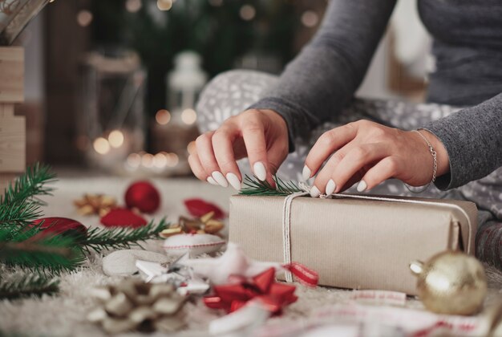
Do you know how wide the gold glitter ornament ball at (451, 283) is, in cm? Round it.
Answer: roughly 6 cm
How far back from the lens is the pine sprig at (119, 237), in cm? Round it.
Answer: 101 cm, roughly.
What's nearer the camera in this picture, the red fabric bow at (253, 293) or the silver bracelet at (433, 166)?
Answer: I'd say the red fabric bow.
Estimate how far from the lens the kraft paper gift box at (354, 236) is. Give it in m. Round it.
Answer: Somewhere near 0.86 m.
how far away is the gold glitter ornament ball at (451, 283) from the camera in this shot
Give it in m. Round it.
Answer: 0.76 m from the camera.
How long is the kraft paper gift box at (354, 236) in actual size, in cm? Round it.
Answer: My estimate is 24 cm.
